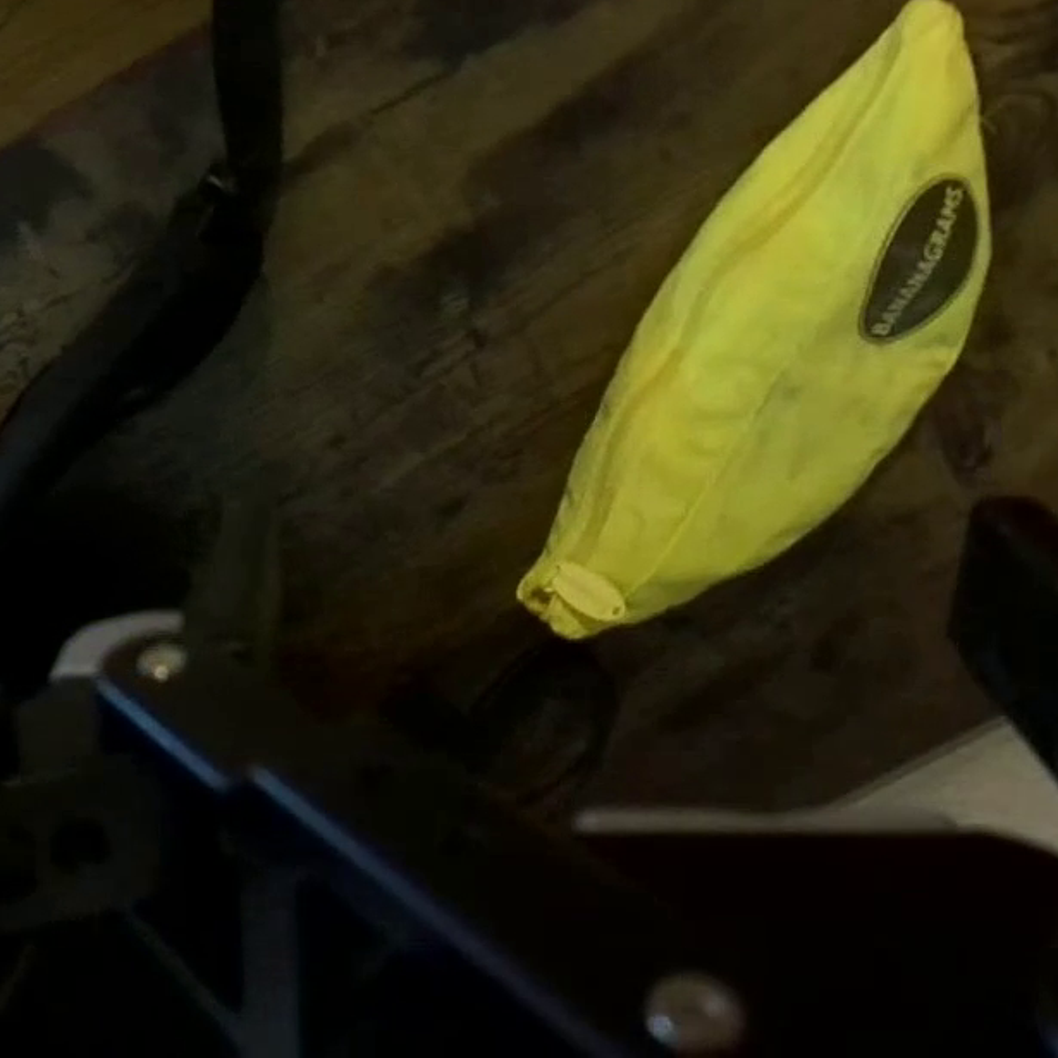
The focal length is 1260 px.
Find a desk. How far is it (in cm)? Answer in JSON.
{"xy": [446, 387], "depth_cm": 42.2}
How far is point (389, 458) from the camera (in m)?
0.43
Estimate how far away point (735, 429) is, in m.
0.37
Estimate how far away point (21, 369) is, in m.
0.41
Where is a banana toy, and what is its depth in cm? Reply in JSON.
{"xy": [773, 351], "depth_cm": 36.7}
